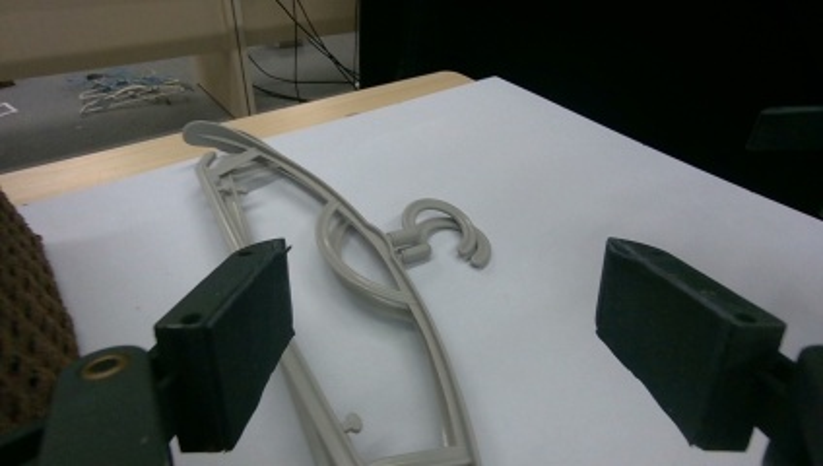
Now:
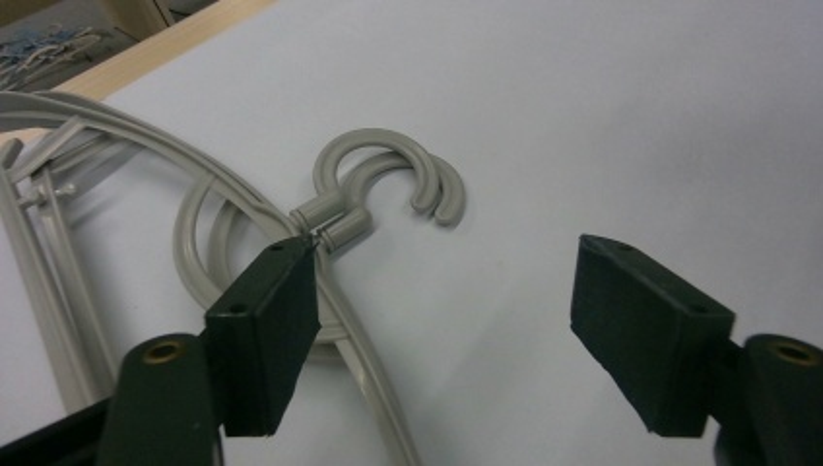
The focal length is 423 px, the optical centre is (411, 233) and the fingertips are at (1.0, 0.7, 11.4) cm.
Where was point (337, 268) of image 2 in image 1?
[408, 274]
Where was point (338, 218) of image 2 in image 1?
[410, 246]
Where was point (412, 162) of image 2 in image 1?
[461, 225]
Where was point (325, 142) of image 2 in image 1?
[409, 200]
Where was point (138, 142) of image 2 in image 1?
[288, 172]
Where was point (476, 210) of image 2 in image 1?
[497, 262]
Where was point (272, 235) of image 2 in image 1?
[375, 245]
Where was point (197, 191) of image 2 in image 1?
[328, 210]
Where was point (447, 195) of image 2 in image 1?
[480, 249]
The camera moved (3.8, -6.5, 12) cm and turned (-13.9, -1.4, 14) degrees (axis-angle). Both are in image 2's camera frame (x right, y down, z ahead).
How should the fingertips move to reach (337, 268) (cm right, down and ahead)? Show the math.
Same point in image 1: (408, 274)
Lens distortion: small
With the camera's turn undone = (408, 274) rotated by (13.9, 1.4, -14) degrees = (416, 170)
Shift in y = 170 - 268 = -98 px
Pixels from centre = 170 - 233 = -63 px
Depth = (focal length * move down - pixels from centre * move ahead) / shift = (423 * (-6.5) - (-63) * 12) / (-98) = (-2749.5 - (-756)) / (-98) = -1993.5 / (-98) = 20.3 cm
Right of the camera = (x - centre x) * depth / focal length = (337 - 411) * 20.3 / 423 = -3.6 cm
Down from the camera = (y - centre y) * depth / focal length = (268 - 233) * 20.3 / 423 = 1.7 cm
Offset = (right, down, depth) - fingertips = (-3.6, 1.7, 20.3) - (1.0, 0.7, 11.4) = (-4.6, 1.0, 8.9) cm
Is that point where the fingertips would close? no
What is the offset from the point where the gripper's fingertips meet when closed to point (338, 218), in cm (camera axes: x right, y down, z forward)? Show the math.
Same point in image 1: (410, 246)
Lens distortion: small
With the camera's turn undone = (410, 246) rotated by (13.9, 1.4, -14) degrees = (411, 142)
Shift in y = 142 - 218 = -76 px
Pixels from centre = 142 - 233 = -91 px
Depth = (focal length * move down - pixels from centre * move ahead) / shift = (423 * (-6.5) - (-91) * 12) / (-76) = (-2749.5 - (-1092)) / (-76) = -1657.5 / (-76) = 21.8 cm
Right of the camera = (x - centre x) * depth / focal length = (338 - 411) * 21.8 / 423 = -3.8 cm
Down from the camera = (y - centre y) * depth / focal length = (218 - 233) * 21.8 / 423 = -0.8 cm
Offset = (right, down, depth) - fingertips = (-3.8, -0.8, 21.8) - (1.0, 0.7, 11.4) = (-4.8, -1.5, 10.4) cm
Is that point where the fingertips would close? no
